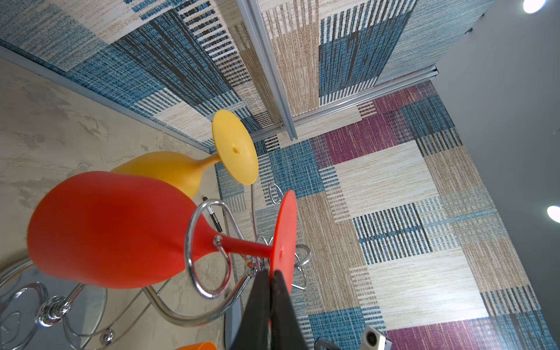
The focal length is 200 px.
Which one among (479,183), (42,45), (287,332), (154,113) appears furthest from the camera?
(479,183)

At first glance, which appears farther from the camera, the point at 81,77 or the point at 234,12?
the point at 81,77

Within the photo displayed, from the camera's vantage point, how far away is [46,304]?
25.1 centimetres

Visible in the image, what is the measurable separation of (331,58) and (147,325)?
28.99 inches

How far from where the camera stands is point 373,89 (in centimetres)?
76.9

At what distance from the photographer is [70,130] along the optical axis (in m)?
0.355

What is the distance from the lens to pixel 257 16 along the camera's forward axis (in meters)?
0.307

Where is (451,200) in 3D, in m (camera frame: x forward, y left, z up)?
(0.666, -0.615, -0.099)

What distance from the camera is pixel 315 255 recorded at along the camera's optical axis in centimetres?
75.7

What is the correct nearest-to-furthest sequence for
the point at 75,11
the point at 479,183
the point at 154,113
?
1. the point at 75,11
2. the point at 154,113
3. the point at 479,183

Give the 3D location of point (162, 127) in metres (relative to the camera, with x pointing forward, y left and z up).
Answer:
(0.615, 0.338, 0.124)

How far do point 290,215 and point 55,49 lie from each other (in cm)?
50.0

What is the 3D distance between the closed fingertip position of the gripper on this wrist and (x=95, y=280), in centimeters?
10.4

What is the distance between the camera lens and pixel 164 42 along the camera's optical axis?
388 mm

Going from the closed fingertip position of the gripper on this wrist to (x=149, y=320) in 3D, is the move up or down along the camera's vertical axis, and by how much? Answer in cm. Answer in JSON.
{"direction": "down", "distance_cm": 24.0}

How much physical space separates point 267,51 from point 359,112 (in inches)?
22.12

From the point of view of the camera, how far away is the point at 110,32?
0.342 m

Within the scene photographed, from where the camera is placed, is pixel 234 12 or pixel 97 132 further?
pixel 97 132

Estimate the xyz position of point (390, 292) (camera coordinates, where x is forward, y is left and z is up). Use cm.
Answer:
(67.6, -41.6, -39.9)

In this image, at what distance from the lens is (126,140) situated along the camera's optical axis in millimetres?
462

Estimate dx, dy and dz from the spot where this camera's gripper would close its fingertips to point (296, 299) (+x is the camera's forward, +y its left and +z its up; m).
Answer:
(0.658, -0.100, -0.416)

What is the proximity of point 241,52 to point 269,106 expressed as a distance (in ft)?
0.856

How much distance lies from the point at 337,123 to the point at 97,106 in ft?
2.488

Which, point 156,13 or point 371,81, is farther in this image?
point 371,81

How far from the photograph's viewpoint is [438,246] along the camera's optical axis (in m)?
0.657

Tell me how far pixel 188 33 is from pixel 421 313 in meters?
0.995

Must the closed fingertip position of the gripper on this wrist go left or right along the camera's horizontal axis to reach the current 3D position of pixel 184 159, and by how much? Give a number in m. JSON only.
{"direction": "left", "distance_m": 0.095}
